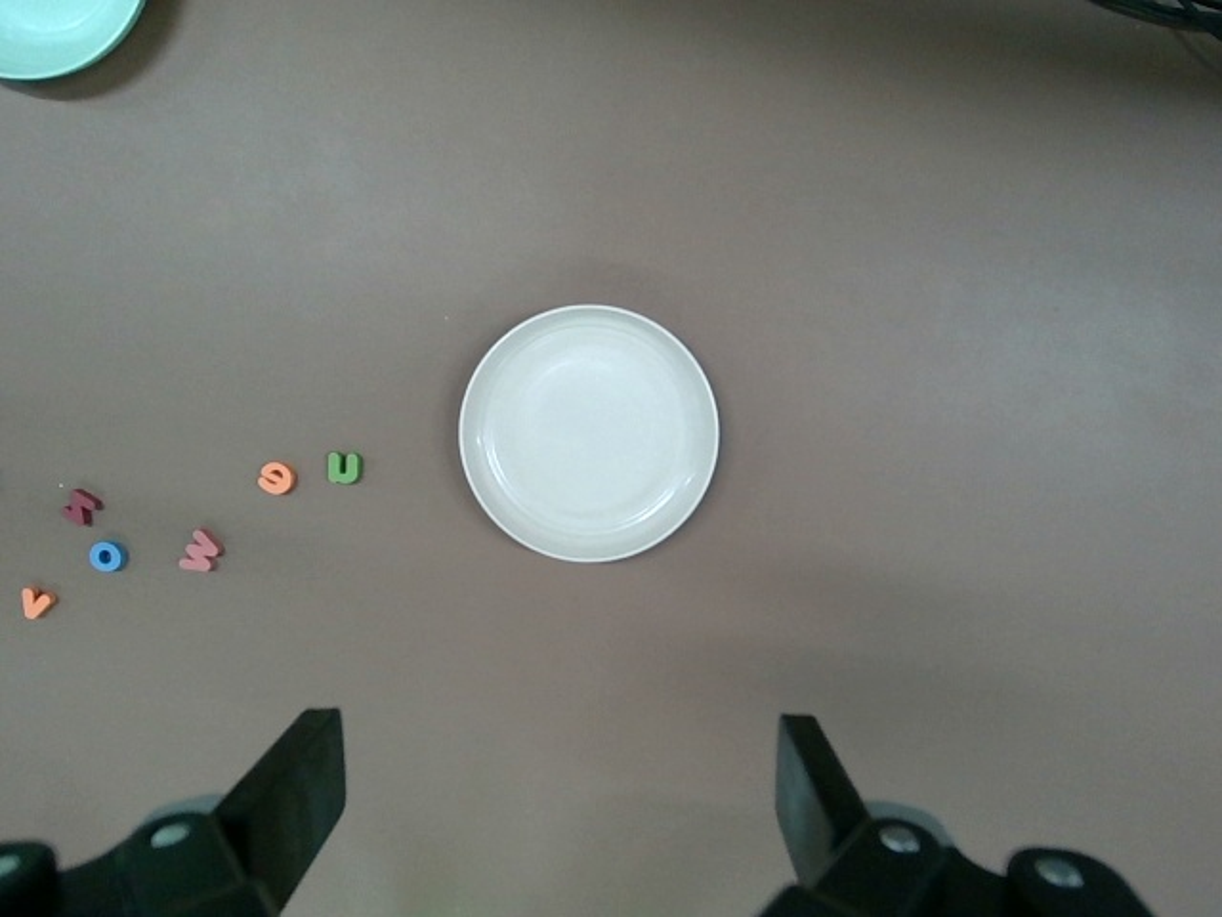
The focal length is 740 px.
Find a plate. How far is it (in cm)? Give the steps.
Pixel: (587, 425)
Opposite edges: (461, 433), (716, 433)
Span in pixels = 716 - 461 = 255 px
Actual span: about 19.7 cm
Depth = focal length * actual span / span in pixels = 740 * 19.7 / 255 = 57.2 cm
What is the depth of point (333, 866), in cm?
64.1
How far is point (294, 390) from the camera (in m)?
0.583
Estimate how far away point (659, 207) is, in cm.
56.8
